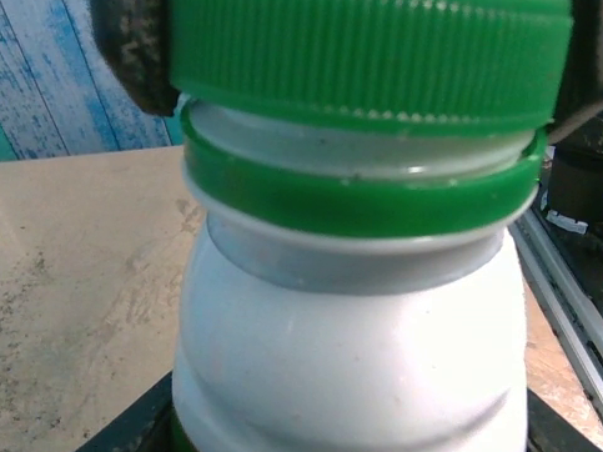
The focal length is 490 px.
The segment joining pixel (107,418) and the dark green cap located at (370,34) has a length of 0.340 m.
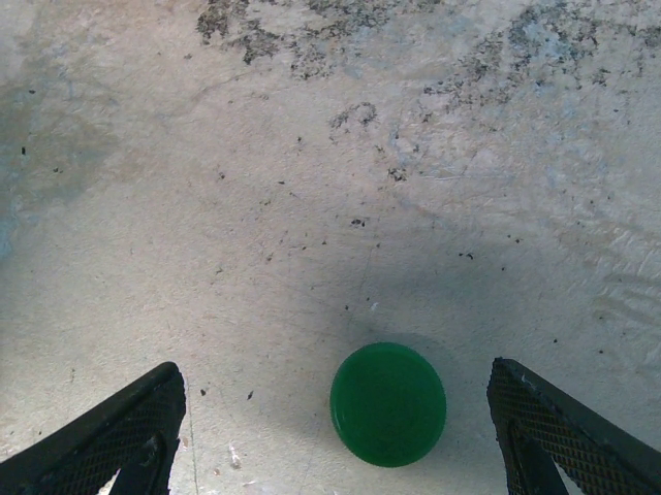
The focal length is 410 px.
The segment joining the table located at (311,155) and the round green cap located at (389,405) has a length of 0.103 m.
